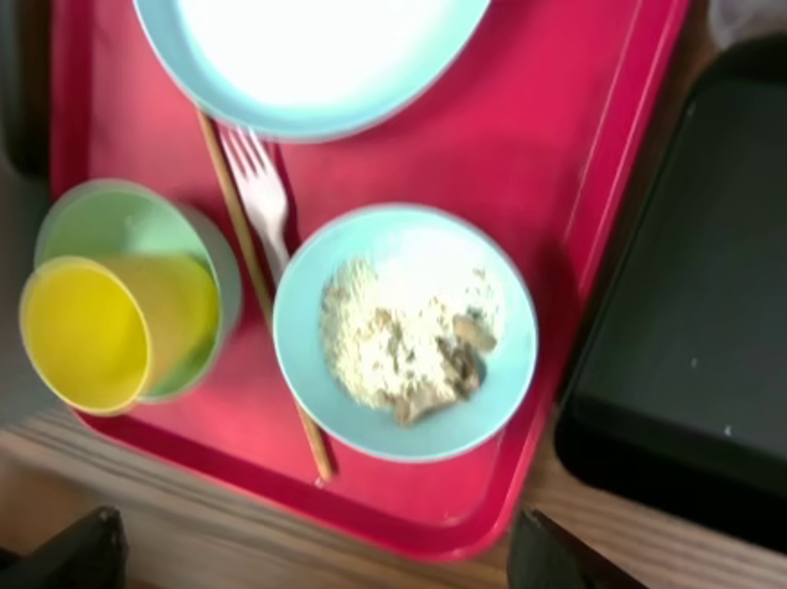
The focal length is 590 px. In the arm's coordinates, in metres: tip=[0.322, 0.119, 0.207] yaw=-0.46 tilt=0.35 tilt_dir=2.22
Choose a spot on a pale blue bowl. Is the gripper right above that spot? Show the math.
Pale blue bowl: at (415, 232)
Going straight down, the gripper lands at: (449, 286)
Gap right in the picture: about -0.016 m
Gap up in the picture: about 0.027 m
Picture right, in the arm's axes = (cos(yaw), sin(yaw)) = (cos(-0.46), sin(-0.46)) = (0.896, -0.444)
Picture up, in the arm's axes = (-sin(yaw), cos(yaw)) = (0.444, 0.896)
Move = gap right * picture right + gap up * picture up = -0.016 * (0.896, -0.444) + 0.027 * (0.444, 0.896) = (-0.002, 0.031) m
Goal = tip + move = (0.322, 0.119) + (-0.002, 0.031) = (0.320, 0.150) m
Distance to move = sqrt((-0.002)^2 + 0.031^2) = 0.031 m
Lined up (within 0.02 m)? 0.031 >= 0.02, so no
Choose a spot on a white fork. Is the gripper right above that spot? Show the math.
White fork: at (247, 158)
Going straight down, the gripper lands at: (449, 286)
Gap right in the picture: about -0.110 m
Gap up in the picture: about 0.059 m
Picture right, in the arm's axes = (cos(yaw), sin(yaw)) = (cos(-0.46), sin(-0.46)) = (0.896, -0.444)
Picture up, in the arm's axes = (-sin(yaw), cos(yaw)) = (0.444, 0.896)
Move = gap right * picture right + gap up * picture up = -0.110 * (0.896, -0.444) + 0.059 * (0.444, 0.896) = (-0.072, 0.102) m
Goal = tip + move = (0.322, 0.119) + (-0.072, 0.102) = (0.250, 0.221) m
Distance to move = sqrt((-0.072)^2 + 0.102^2) = 0.125 m
Lined up (within 0.02 m)? 0.125 >= 0.02, so no
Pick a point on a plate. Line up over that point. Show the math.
Plate: at (299, 69)
Going straight down, the gripper lands at: (449, 286)
Gap right in the picture: about -0.080 m
Gap up in the picture: about 0.102 m
Picture right, in the arm's axes = (cos(yaw), sin(yaw)) = (cos(-0.46), sin(-0.46)) = (0.896, -0.444)
Picture up, in the arm's axes = (-sin(yaw), cos(yaw)) = (0.444, 0.896)
Move = gap right * picture right + gap up * picture up = -0.080 * (0.896, -0.444) + 0.102 * (0.444, 0.896) = (-0.026, 0.127) m
Goal = tip + move = (0.322, 0.119) + (-0.026, 0.127) = (0.296, 0.246) m
Distance to move = sqrt((-0.026)^2 + 0.127^2) = 0.130 m
Lined up to begin with (within 0.02 m)? 0.130 >= 0.02, so no
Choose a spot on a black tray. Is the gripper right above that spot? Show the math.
Black tray: at (726, 422)
Going straight down, the gripper lands at: (449, 286)
Gap right in the picture: about 0.128 m
Gap up in the picture: about -0.057 m
Picture right, in the arm's axes = (cos(yaw), sin(yaw)) = (cos(-0.46), sin(-0.46)) = (0.896, -0.444)
Picture up, in the arm's axes = (-sin(yaw), cos(yaw)) = (0.444, 0.896)
Move = gap right * picture right + gap up * picture up = 0.128 * (0.896, -0.444) + (-0.057) * (0.444, 0.896) = (0.089, -0.108) m
Goal = tip + move = (0.322, 0.119) + (0.089, -0.108) = (0.411, 0.011) m
Distance to move = sqrt(0.089^2 + (-0.108)^2) = 0.140 m
Lined up (within 0.02 m)? 0.140 >= 0.02, so no
